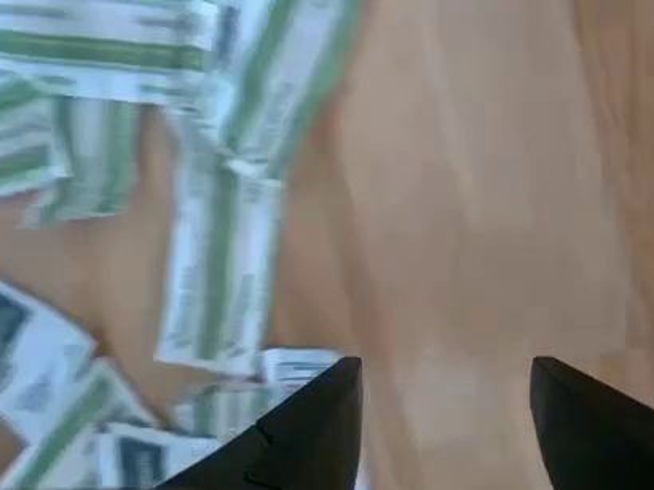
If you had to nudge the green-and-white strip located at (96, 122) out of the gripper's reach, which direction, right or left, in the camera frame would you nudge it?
left
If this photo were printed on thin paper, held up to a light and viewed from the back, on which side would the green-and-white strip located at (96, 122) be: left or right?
right
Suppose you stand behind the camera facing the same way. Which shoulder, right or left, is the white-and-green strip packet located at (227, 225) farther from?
right
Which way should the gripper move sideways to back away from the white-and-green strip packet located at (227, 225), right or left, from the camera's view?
right
